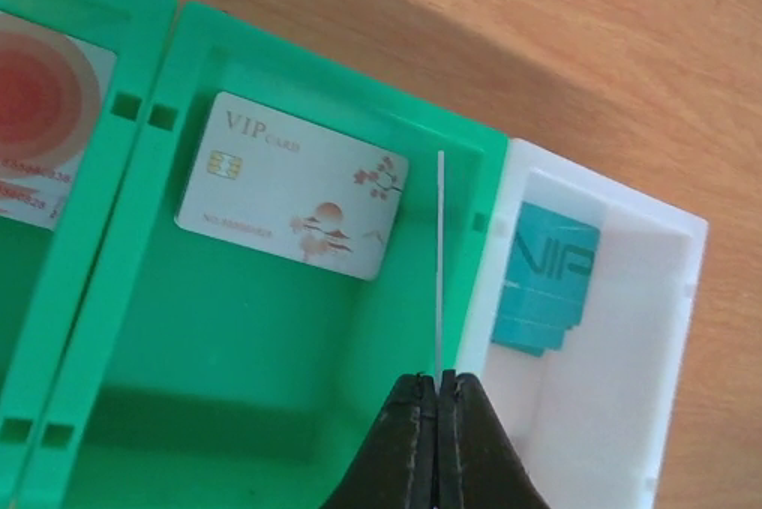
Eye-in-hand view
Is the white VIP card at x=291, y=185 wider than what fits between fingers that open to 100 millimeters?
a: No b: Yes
a: No

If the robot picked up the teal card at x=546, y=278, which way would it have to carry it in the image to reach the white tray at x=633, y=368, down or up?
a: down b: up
a: down

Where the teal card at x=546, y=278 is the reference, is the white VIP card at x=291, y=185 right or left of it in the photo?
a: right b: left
b: left

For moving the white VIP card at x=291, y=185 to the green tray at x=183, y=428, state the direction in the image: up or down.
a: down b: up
a: down

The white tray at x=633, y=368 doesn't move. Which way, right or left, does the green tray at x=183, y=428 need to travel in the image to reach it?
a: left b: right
b: right

